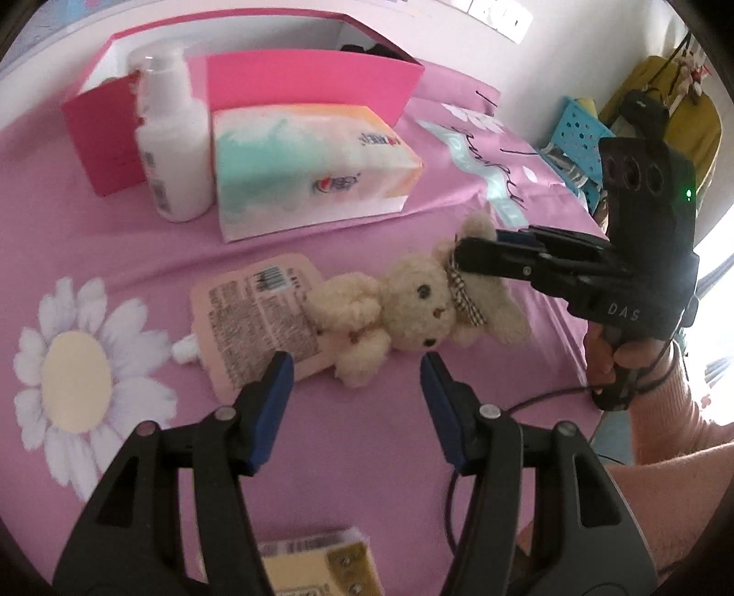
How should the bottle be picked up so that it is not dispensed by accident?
It should be gripped around the sides of its body, without pressing on its top.
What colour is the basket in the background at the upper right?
The basket is blue.
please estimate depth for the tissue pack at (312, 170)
Approximately 5.4 in.
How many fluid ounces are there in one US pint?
16 US fluid ounces
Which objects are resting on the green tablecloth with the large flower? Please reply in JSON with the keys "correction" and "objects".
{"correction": "The cloth with the large flower is pink-purple, not green.", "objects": ["plush toy", "bottle", "open-topped box", "pack with a multicoloured design", "flat packet with a barcode", "partly visible yellowish packet"]}
